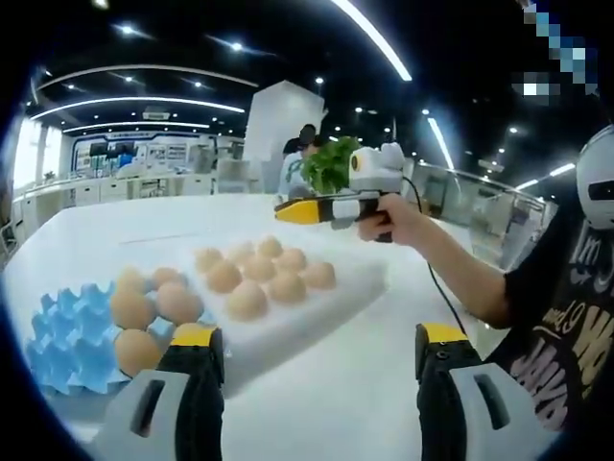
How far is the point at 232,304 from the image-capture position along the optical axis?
0.559 feet

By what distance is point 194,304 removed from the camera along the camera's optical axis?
6.13 inches

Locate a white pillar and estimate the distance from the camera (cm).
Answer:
(277, 124), 301.4 cm

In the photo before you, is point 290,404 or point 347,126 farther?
point 347,126

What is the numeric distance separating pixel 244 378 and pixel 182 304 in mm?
83

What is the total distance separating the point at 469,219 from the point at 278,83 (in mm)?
5500

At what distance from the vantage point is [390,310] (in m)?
0.256

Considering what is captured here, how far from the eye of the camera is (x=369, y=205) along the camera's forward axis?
0.865 feet

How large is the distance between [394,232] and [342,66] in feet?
11.787

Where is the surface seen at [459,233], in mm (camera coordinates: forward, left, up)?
(999, -865, 8)

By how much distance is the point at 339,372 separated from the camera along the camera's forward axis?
0.153 metres

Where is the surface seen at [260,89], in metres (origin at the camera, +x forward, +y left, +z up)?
(3.340, 1.138, 3.028)

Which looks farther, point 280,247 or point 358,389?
point 280,247

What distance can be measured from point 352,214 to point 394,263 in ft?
0.783

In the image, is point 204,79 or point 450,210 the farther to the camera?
point 450,210

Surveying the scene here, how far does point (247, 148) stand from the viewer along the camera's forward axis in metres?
3.534

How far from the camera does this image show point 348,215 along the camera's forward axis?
9.92 inches

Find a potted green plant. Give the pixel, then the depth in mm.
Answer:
(330, 164), 717 mm

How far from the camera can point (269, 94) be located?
10.070 ft
